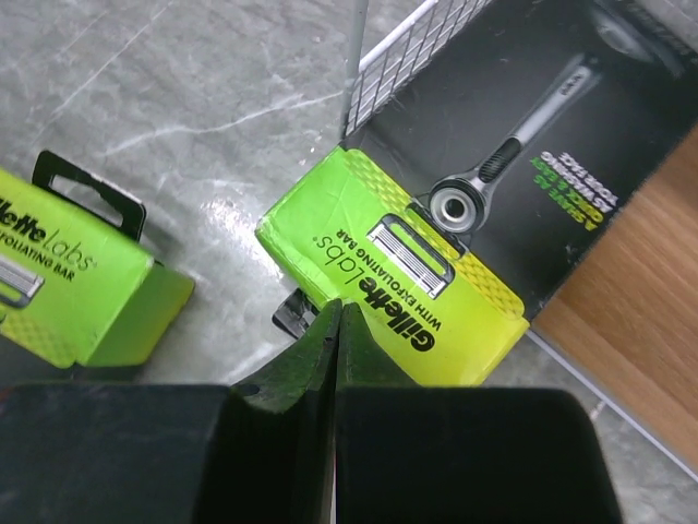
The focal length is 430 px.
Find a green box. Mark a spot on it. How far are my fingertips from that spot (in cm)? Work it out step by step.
Where the fingertips would meet: at (341, 313), depth ≈ 14.9 cm
Green box: at (88, 299), depth ≈ 15.5 cm
Ahead = object depth − fingertip depth = 15.5 − 14.9 = 0.6 cm
Right of the fingertips ≈ -9.3 cm
Down from the fingertips ≈ -0.4 cm
Straight-line distance = √(ahead² + right² + down²) = √(0.6² + (-9.3)² + (-0.4)²) = 9.3 cm
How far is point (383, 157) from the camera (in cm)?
16.0
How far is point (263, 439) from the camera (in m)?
0.045
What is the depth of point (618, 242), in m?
0.221
